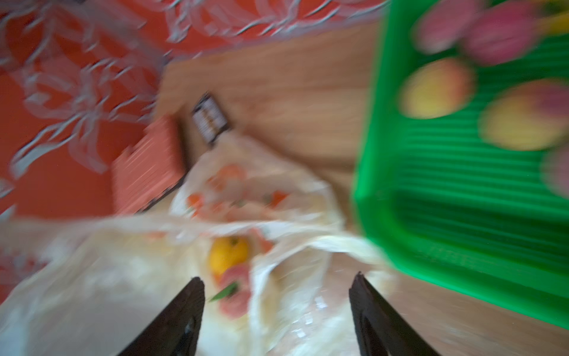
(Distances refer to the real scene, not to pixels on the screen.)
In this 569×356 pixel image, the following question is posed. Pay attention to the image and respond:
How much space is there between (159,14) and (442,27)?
64.1 centimetres

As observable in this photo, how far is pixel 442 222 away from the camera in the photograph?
26.5 centimetres

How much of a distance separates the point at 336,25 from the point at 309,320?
20.16 inches

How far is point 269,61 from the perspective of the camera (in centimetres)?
47.0

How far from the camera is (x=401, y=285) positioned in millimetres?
277

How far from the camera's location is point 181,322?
0.073 metres

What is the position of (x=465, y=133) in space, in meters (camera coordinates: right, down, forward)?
(0.254, -0.050, 0.270)

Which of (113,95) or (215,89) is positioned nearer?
(215,89)

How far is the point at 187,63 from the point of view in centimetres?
64.0

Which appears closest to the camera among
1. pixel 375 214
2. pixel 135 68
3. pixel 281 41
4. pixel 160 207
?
pixel 375 214

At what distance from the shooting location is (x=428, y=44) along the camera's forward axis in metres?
0.281

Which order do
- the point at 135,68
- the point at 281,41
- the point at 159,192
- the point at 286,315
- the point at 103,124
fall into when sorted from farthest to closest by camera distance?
the point at 135,68
the point at 103,124
the point at 159,192
the point at 281,41
the point at 286,315

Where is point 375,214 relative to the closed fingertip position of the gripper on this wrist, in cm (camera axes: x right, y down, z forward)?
(11.5, -0.6, 14.1)

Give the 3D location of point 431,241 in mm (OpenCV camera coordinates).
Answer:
(205, 84, 266)

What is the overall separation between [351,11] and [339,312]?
0.507m

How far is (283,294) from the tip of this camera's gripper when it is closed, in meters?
0.272

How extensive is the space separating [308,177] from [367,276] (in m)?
0.171

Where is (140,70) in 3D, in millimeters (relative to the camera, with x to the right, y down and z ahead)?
(-475, -331, 683)

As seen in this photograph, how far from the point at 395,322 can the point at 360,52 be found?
40.7 centimetres

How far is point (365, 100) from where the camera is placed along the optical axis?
1.134 ft

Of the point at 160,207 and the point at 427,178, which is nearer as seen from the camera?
the point at 427,178

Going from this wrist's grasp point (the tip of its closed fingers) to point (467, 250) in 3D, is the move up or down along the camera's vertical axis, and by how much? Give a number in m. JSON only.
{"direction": "down", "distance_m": 0.039}

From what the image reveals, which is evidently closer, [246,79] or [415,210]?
[415,210]

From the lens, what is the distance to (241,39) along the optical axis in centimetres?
53.8

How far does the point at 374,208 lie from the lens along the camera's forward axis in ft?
0.782

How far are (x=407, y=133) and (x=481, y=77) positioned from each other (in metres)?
0.110

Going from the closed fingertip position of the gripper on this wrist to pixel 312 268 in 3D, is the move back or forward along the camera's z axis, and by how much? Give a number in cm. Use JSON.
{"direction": "forward", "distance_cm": 24.0}
